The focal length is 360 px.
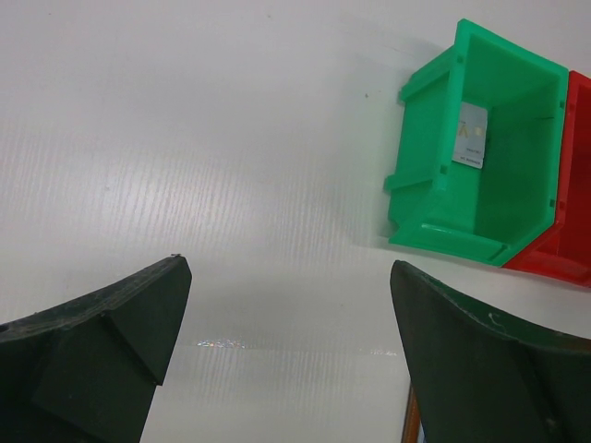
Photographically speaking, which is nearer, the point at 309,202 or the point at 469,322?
the point at 469,322

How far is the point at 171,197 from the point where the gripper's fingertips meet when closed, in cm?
16.3

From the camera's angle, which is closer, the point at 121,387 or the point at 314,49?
the point at 121,387

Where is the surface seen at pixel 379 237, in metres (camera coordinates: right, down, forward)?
(0.073, 0.011, 0.331)

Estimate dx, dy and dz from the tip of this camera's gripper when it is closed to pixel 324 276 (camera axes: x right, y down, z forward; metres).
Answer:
(0.026, 0.028, 0.163)

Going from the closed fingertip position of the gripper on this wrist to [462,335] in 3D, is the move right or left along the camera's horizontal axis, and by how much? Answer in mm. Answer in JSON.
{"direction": "right", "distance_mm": 42}

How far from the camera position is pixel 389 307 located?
1.086ft

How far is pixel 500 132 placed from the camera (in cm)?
35.7

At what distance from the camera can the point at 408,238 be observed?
0.30m

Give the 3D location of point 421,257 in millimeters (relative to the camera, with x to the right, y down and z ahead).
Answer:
(116, 31, 344)

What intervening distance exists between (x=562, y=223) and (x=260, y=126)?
0.862 ft

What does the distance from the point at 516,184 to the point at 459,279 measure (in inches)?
4.08

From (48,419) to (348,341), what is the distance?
27.1 cm

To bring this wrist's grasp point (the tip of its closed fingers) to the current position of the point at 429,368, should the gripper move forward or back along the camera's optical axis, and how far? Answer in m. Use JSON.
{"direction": "back", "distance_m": 0.047}

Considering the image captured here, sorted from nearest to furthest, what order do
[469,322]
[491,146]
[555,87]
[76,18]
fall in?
[469,322] → [76,18] → [555,87] → [491,146]

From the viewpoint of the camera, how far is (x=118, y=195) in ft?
0.87

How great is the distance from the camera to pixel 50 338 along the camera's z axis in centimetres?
6.8

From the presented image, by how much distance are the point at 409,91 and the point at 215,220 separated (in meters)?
0.21

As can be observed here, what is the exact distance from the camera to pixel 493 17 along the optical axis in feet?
1.28

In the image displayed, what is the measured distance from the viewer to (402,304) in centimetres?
13.1

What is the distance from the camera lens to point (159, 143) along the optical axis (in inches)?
10.87

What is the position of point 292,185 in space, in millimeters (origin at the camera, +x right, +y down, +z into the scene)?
(-6, -34, 307)

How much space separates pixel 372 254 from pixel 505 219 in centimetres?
12.8

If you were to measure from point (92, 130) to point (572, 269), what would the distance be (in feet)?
1.46

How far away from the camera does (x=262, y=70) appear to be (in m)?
0.30

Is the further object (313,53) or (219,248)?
(313,53)

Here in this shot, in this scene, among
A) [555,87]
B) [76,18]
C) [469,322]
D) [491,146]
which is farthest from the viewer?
[491,146]
